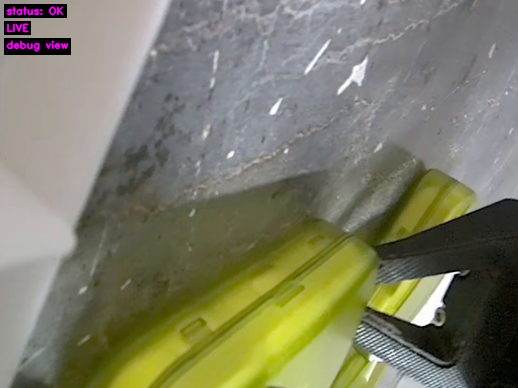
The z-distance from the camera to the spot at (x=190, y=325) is 10.6 centimetres.
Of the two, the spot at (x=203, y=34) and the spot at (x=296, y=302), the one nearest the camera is the spot at (x=203, y=34).
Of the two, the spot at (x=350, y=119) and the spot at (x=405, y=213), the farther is the spot at (x=405, y=213).
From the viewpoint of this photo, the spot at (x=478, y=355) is 19.4 centimetres away.
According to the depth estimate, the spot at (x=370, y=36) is 12.0 centimetres from the camera.
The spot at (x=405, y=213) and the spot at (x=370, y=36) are 11.9 centimetres apart.
